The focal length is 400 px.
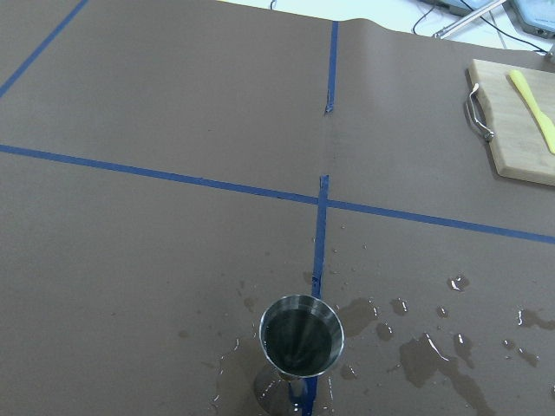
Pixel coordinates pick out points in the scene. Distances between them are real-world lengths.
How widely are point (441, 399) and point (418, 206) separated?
7.93 inches

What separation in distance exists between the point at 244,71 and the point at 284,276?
325mm

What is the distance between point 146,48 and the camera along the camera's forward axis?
1.894 ft

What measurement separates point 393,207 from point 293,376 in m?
0.26

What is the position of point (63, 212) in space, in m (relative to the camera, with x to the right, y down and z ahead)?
(-0.210, 0.003, 0.396)

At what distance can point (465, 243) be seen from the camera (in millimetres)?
423

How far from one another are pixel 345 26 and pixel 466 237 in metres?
0.42

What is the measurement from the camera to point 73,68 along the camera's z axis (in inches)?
20.97

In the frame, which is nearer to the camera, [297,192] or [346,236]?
[346,236]

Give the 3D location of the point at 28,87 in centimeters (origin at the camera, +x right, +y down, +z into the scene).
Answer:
(-31.2, -15.3, 50.1)

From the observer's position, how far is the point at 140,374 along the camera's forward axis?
0.31 metres

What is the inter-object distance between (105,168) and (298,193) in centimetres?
21.1

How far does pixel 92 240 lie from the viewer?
1.247 feet

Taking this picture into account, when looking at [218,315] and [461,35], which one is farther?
[461,35]

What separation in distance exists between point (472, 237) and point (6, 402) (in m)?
0.44

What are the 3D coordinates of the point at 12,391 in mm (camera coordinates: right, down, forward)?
(-196, 134, 296)

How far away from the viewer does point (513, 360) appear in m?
0.35

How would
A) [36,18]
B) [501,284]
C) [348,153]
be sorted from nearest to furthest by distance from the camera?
[501,284] → [348,153] → [36,18]

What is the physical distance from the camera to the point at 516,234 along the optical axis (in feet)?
1.44

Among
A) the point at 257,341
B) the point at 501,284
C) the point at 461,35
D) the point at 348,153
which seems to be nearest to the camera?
the point at 257,341

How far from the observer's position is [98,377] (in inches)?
12.13

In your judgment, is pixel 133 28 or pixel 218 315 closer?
pixel 218 315

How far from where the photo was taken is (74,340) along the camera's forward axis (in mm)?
323
